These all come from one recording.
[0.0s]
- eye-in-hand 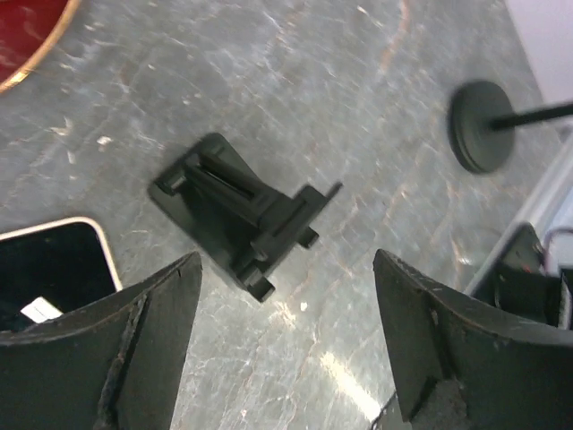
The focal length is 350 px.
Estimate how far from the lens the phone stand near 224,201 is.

21.6 cm

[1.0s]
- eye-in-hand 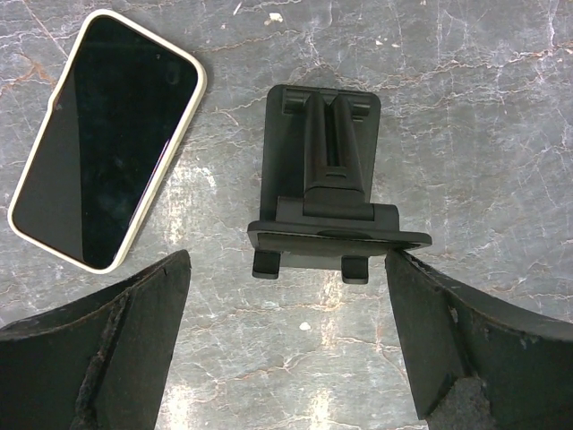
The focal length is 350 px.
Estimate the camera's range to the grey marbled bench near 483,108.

22.2 cm

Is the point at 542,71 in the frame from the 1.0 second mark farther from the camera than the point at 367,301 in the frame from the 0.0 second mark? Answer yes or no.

no

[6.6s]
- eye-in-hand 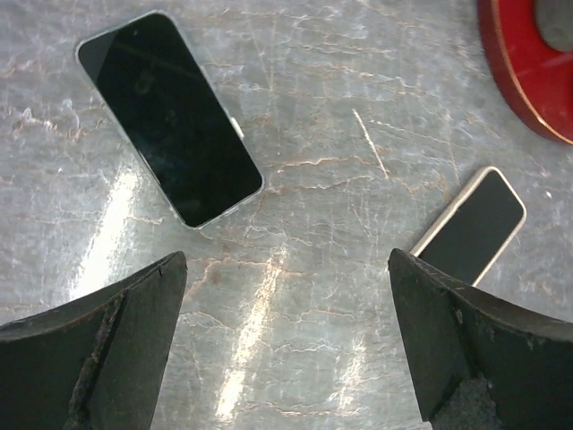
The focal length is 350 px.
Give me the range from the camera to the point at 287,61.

28.5 cm

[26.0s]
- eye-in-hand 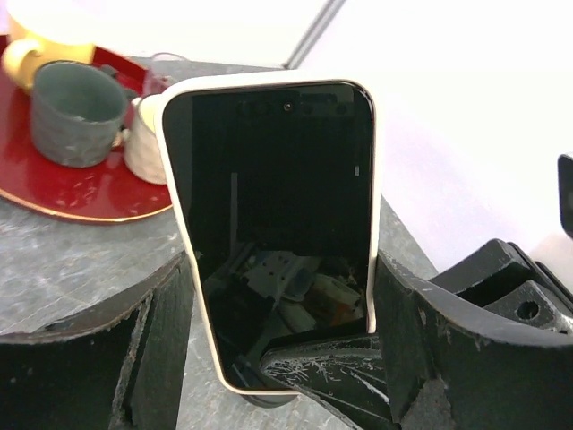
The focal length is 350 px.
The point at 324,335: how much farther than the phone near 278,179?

3.6 cm

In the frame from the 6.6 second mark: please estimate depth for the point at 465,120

34.4 cm

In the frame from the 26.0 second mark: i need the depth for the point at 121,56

52.3 cm

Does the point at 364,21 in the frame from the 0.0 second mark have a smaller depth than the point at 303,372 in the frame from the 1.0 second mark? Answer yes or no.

no

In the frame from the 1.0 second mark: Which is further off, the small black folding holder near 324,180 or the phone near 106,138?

the phone

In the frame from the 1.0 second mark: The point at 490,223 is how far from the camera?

23.7 cm

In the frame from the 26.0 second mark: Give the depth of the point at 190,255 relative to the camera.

13.7 cm

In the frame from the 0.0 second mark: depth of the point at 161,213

25.3 cm

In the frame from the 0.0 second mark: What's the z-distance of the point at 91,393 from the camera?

6.8 cm

